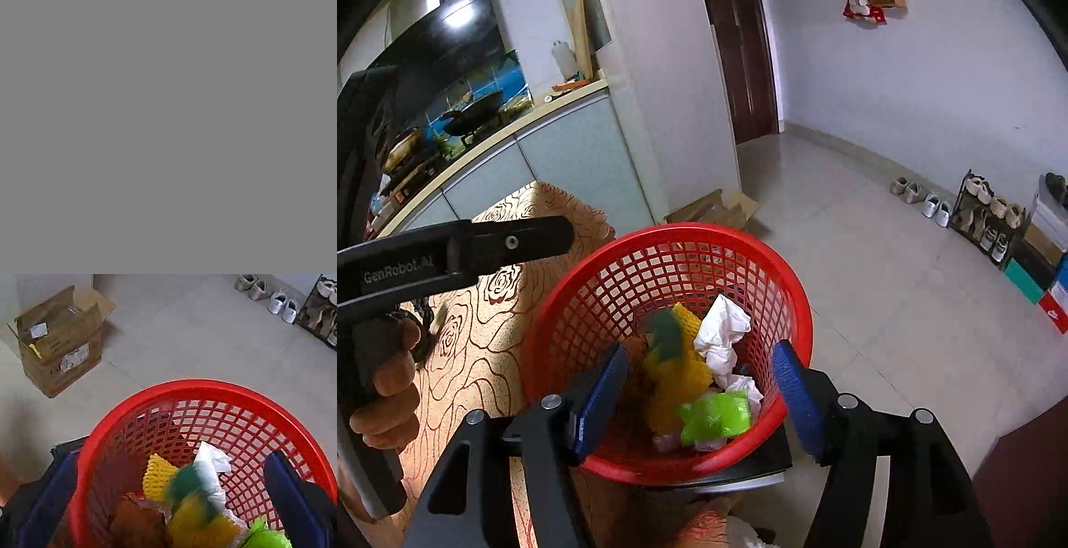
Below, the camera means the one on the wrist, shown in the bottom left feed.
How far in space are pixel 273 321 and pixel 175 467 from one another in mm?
1405

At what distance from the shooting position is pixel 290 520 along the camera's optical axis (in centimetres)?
9.1

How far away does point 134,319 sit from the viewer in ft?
4.146

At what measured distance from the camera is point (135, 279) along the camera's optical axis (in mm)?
1439

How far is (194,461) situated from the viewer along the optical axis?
0.278 meters

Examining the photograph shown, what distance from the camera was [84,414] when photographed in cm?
96.2

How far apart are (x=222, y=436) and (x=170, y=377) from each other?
33.39 inches

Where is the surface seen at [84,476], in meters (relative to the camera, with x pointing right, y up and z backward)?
(-0.054, -0.042, -0.181)

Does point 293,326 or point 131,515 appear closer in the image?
point 131,515

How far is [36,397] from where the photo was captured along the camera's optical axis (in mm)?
954

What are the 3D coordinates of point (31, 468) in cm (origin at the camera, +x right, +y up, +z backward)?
(-41.6, -18.3, -82.1)

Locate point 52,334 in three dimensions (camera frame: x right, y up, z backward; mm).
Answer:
(-359, 229, -836)

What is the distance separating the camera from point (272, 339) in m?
1.382

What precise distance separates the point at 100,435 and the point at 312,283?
1762 mm

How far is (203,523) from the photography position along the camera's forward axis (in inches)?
8.97

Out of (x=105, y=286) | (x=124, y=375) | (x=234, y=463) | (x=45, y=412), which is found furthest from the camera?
(x=105, y=286)

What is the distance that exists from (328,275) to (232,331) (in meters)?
0.743

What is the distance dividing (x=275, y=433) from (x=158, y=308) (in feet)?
3.962

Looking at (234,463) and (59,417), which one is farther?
(59,417)

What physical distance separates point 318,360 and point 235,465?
1319mm

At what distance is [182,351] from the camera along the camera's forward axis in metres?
1.211

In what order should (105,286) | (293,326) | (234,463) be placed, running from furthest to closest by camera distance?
(293,326) > (105,286) > (234,463)

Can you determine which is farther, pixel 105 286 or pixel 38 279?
pixel 105 286
